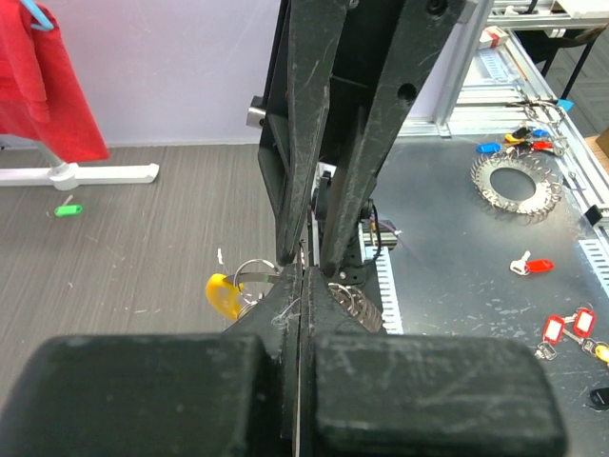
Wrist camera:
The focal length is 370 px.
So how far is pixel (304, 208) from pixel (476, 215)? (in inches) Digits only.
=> 24.2
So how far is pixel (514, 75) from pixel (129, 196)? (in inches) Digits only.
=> 37.3
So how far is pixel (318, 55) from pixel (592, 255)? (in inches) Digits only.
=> 27.3
